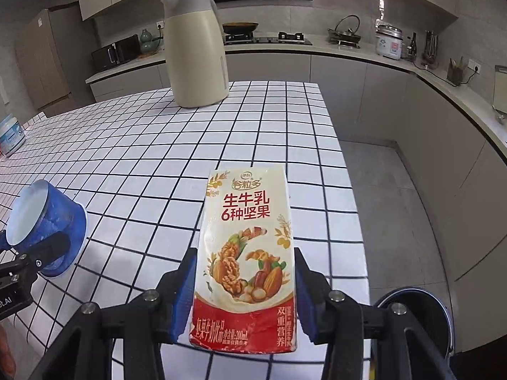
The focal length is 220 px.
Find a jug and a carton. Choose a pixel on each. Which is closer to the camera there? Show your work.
Jug: pixel (195, 50), depth ≈ 34.2 cm
Carton: pixel (245, 265), depth ≈ 10.2 cm
Depths: 10.2 < 34.2
Closer to the camera: carton
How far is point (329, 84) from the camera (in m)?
1.389
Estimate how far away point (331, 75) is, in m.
1.329
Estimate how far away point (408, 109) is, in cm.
127.0
